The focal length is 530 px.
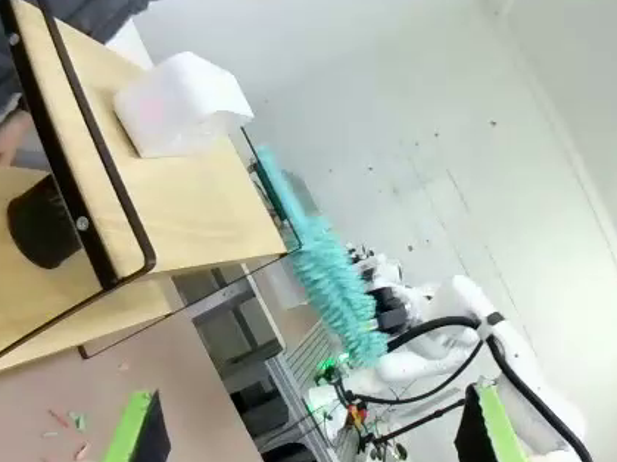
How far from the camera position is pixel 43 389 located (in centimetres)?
59.8

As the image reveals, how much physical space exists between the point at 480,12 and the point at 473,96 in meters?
0.620

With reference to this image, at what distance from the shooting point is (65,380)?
646mm

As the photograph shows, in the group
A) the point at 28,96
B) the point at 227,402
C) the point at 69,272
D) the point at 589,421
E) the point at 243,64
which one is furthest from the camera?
the point at 589,421

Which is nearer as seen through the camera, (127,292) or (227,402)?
(127,292)

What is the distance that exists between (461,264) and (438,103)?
1.087 meters

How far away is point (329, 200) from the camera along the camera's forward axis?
3.607 metres

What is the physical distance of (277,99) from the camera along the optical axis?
3.667 metres

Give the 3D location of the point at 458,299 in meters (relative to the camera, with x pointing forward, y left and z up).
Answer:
(1.015, -0.295, -0.133)

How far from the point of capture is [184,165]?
0.453 meters

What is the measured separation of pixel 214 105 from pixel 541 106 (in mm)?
3511

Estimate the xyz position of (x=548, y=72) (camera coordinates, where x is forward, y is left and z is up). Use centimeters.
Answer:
(304.1, -151.6, 100.0)

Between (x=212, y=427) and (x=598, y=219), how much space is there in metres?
3.200

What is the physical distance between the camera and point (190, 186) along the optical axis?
44.0 cm

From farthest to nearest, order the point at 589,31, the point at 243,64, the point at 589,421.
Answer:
the point at 589,421, the point at 243,64, the point at 589,31

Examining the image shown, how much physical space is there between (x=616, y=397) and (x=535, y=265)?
1174mm

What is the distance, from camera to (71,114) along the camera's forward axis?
0.285 metres

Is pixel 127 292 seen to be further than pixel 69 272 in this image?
Yes

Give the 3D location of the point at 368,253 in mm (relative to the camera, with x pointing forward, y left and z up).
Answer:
(2511, -286, -107)

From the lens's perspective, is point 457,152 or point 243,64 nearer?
point 243,64

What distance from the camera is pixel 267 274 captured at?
2.101 meters

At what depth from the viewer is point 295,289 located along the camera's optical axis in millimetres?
2284

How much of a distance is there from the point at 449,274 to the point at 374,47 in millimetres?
1627
